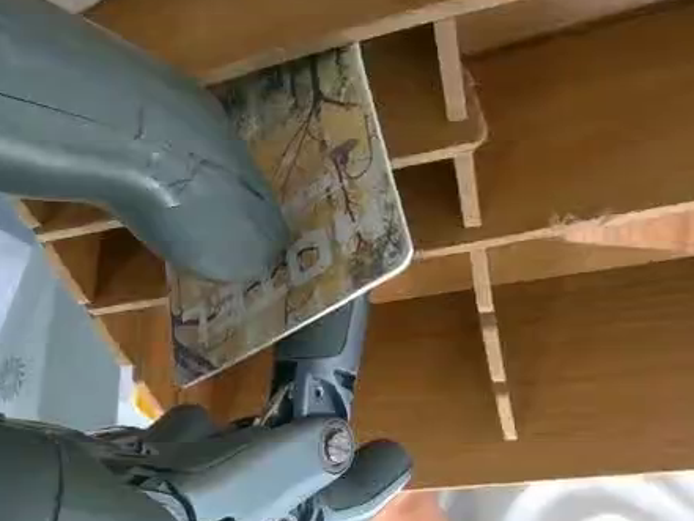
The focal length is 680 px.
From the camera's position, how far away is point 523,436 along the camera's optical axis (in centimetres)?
23.7

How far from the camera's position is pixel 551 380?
0.802ft

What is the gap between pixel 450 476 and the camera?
0.237 meters

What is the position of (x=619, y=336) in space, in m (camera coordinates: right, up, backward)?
(0.093, -0.027, -0.247)

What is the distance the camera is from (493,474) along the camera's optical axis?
23.4cm

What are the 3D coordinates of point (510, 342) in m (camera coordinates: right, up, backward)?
(0.058, -0.030, -0.254)

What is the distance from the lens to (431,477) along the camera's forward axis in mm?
238

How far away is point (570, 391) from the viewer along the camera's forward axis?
24.1cm

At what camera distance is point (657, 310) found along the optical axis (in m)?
0.248

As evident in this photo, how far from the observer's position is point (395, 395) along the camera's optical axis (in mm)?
257

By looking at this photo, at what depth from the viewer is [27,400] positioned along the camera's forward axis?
1.183 metres
